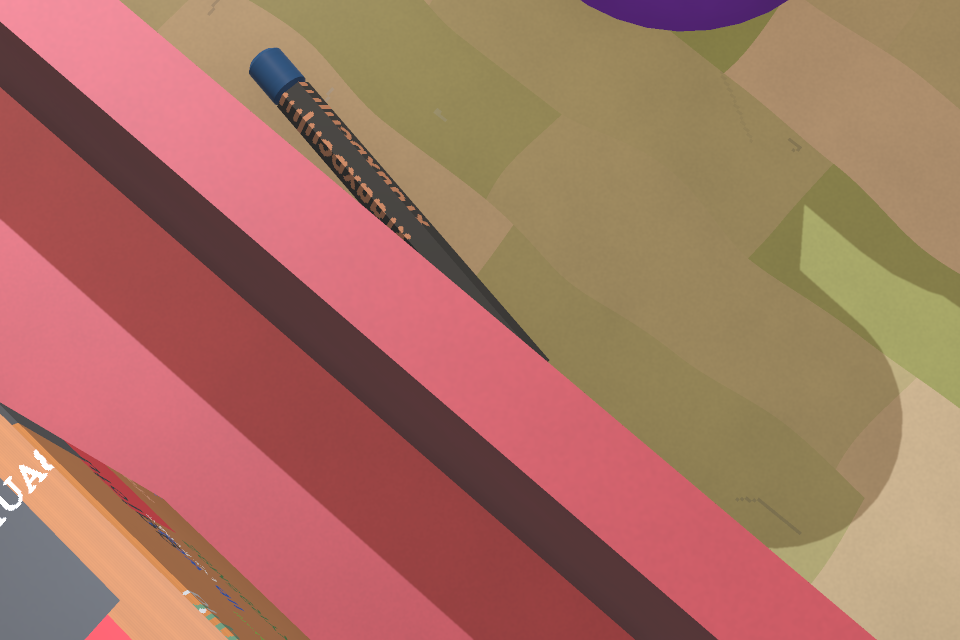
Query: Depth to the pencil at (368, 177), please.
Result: 27.9 centimeters
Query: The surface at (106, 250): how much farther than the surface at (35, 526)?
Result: 8.0 centimeters
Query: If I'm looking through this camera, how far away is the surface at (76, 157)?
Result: 28.5 centimeters
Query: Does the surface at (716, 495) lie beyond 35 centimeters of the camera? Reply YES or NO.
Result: NO
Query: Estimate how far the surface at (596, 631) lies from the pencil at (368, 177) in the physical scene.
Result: 10.0 centimeters
